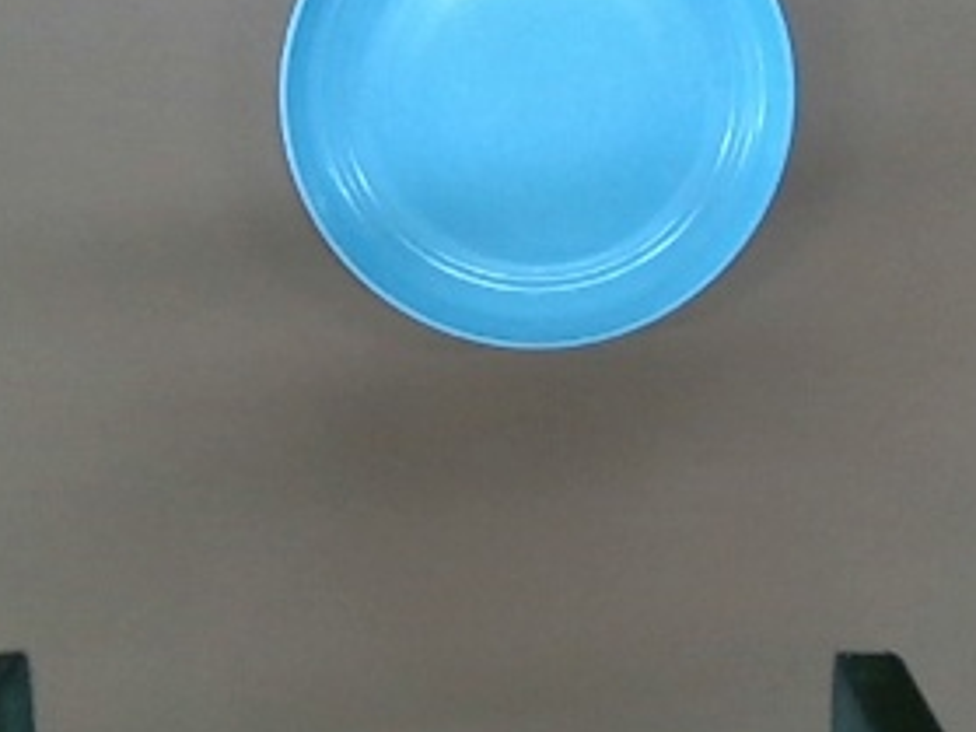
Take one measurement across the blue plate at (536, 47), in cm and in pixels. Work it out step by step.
Real size: about 19.7 cm
Edge pixels: (281, 92), (792, 92)
Size in the image = 792 - 281 = 511 px
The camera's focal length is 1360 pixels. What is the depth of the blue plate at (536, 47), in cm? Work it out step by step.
Distance from the camera = focal length * real size / size in the image = 1360 * 19.7 / 511 = 52.4 cm
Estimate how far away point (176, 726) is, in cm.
58.9
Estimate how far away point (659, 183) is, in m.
0.55
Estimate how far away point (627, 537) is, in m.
0.58
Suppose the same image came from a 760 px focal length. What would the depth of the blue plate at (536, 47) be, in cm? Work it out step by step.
Distance from the camera = focal length * real size / size in the image = 760 * 19.7 / 511 = 29.3 cm
